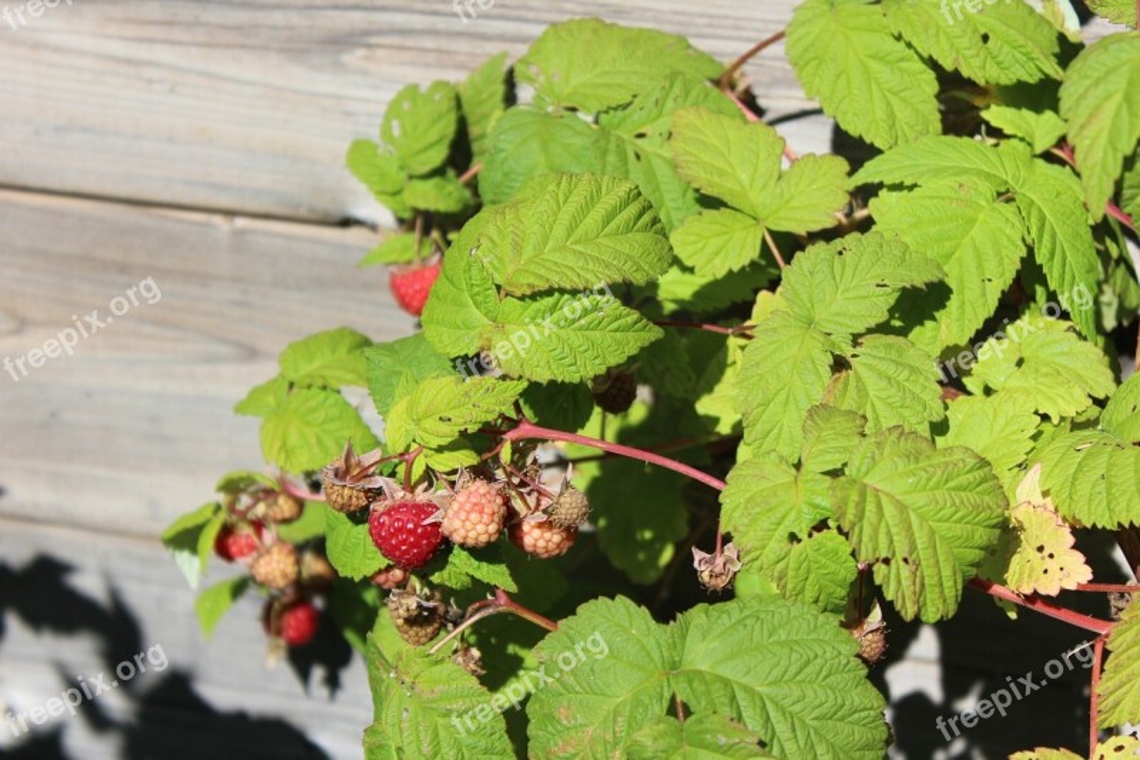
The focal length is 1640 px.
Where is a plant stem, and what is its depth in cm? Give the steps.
Location: (612, 448)
Opposite edges: (503, 434), (723, 482)
Apparent size = sqrt((723 - 503)^2 + (482 - 434)^2) = 225 px
Real size ≈ 6.0 cm
Depth = focal length * real size / apparent size = 1640 * 6.0 / 225 = 43.7 cm
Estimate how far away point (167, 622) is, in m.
0.676
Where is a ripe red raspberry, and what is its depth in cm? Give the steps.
Location: (406, 532)
Opposite edges: (368, 518), (438, 545)
Apparent size = sqrt((438 - 368)^2 + (545 - 518)^2) = 75 px
Real size ≈ 1.9 cm
Depth = focal length * real size / apparent size = 1640 * 1.9 / 75 = 41.5 cm
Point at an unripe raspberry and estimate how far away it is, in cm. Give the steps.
Location: (475, 515)
Opposite edges: (456, 542), (493, 486)
Apparent size = sqrt((493 - 456)^2 + (542 - 486)^2) = 67 px
Real size ≈ 1.7 cm
Depth = focal length * real size / apparent size = 1640 * 1.7 / 67 = 41.6 cm
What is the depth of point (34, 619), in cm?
68.8
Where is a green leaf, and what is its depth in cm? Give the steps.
Location: (780, 678)
Opposite edges: (612, 643), (885, 735)
Apparent size = sqrt((885 - 612)^2 + (735 - 643)^2) = 288 px
Real size ≈ 7.3 cm
Depth = focal length * real size / apparent size = 1640 * 7.3 / 288 = 41.6 cm
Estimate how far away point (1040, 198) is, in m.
0.464
